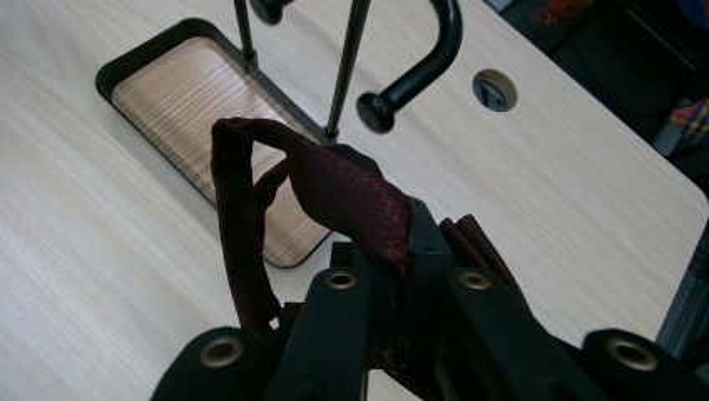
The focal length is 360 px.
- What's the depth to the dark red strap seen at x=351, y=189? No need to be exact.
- ~0.09 metres
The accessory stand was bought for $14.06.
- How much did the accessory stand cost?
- The accessory stand cost $14.06.
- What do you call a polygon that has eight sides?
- An octagon
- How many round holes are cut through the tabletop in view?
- There is one round hole in the tabletop.
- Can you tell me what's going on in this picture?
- A black gripper holds a dark red strip of fabric above a pale wooden table, near a black stand with a wood-lined base and curved arms.
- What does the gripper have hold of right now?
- A dark red piece of fabric
